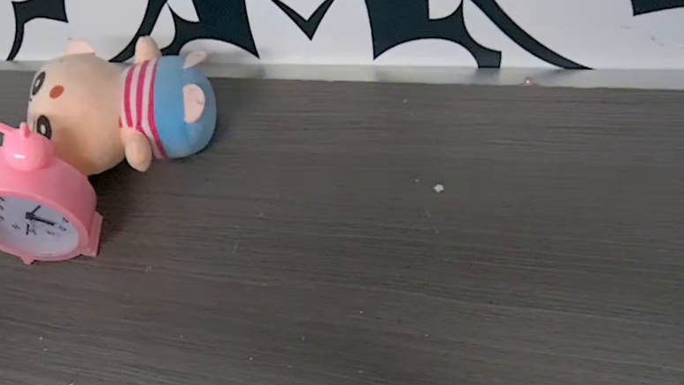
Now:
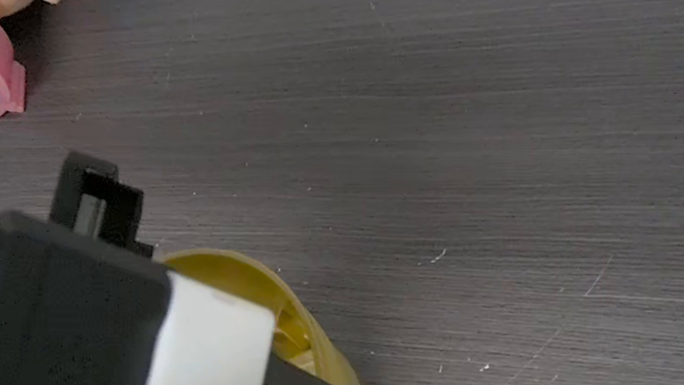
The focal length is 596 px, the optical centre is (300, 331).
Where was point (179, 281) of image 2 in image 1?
moved
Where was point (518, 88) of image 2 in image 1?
[559, 308]
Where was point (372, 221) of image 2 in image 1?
out of view
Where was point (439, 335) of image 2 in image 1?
out of view
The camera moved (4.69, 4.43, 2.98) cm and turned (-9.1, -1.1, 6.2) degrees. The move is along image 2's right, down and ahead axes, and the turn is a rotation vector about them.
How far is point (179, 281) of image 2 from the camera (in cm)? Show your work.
Same point in image 1: it moved, so can't triangulate
Depth ≈ 9.4 cm
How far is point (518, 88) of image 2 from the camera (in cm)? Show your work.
Same point in image 1: (559, 308)
Lens distortion: small, but non-square pixels can throw off triangulation
Depth ≈ 38.9 cm
